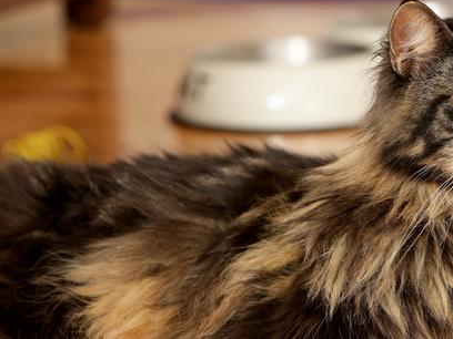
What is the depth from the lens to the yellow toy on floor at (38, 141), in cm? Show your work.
Edges: (0, 147), (87, 150)
Real size across the view ≈ 7.2 cm
Size in pixels = √((87 − 0)² + (150 − 147)²) = 87 px
Focal length ≈ 2090 px
Distance from the camera = focal length × real size / size in pixels = 2090 × 7.2 / 87 = 173.0 cm
